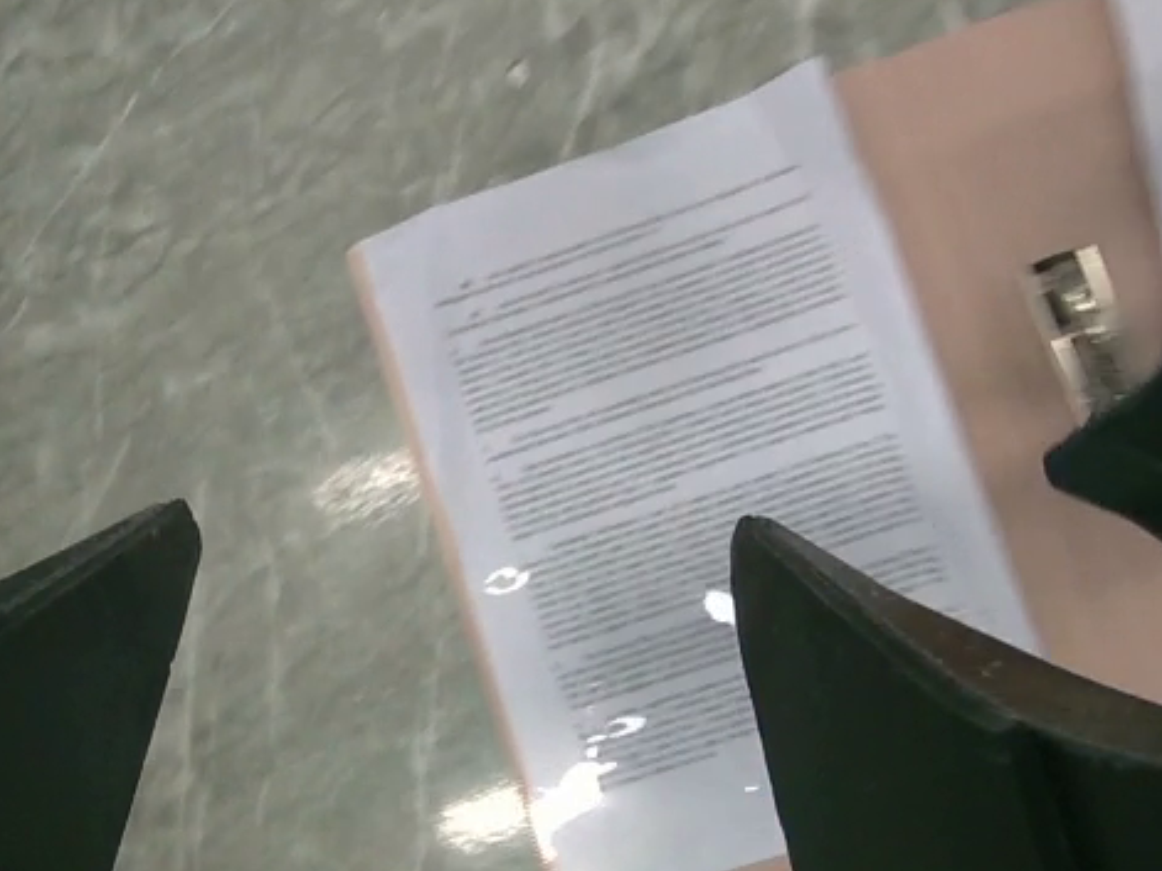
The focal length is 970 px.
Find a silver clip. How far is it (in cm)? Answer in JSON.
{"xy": [1071, 287], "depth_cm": 38.8}
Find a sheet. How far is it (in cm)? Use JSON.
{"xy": [650, 344], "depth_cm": 40.6}
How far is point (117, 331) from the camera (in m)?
0.43
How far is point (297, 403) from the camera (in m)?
0.42
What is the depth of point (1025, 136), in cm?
39.6
